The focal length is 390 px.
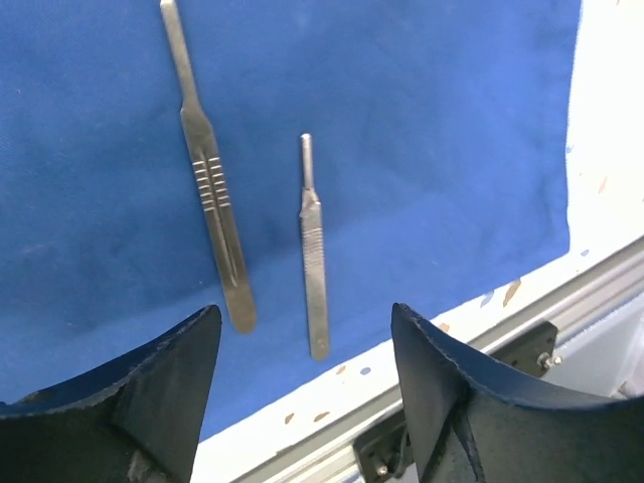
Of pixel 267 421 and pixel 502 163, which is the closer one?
pixel 502 163

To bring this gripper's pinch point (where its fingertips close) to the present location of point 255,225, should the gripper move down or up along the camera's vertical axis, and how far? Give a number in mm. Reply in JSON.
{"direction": "up", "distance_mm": 32}

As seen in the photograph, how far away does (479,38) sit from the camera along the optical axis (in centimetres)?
16.3

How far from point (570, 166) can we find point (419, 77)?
0.150 m

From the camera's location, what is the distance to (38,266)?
5.06 inches

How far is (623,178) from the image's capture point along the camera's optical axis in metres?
0.286

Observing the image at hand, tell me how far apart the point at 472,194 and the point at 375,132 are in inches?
2.92

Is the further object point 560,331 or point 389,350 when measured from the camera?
point 560,331

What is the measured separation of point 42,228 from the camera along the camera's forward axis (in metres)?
0.123

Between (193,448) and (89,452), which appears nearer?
(89,452)

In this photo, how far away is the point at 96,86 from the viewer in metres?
0.110

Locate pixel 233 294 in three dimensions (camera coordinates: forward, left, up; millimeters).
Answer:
(171, 41, -22)

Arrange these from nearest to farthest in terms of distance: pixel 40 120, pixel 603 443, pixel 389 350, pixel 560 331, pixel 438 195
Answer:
pixel 603 443, pixel 40 120, pixel 438 195, pixel 389 350, pixel 560 331

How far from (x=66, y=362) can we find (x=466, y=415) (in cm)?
15.1

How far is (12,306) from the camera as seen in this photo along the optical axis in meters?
0.132

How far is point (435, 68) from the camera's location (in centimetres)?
16.0

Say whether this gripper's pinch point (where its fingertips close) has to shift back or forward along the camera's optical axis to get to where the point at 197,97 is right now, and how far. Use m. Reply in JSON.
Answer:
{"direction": "back", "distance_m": 0.024}

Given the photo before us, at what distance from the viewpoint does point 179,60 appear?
0.383 feet

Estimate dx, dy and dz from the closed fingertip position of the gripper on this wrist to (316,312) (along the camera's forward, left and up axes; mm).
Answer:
(52, -2, -10)

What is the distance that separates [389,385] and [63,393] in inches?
9.37

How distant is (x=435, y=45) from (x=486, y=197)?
3.52 inches

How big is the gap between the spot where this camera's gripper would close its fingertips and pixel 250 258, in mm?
36

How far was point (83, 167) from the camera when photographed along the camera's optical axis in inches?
4.68

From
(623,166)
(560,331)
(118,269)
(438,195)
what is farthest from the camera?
(560,331)

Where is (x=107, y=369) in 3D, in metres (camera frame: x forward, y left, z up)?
(0.087, 0.049, -0.028)

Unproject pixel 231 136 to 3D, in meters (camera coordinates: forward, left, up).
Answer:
(0.136, 0.034, 0.038)

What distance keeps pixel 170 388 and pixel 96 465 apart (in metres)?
0.031
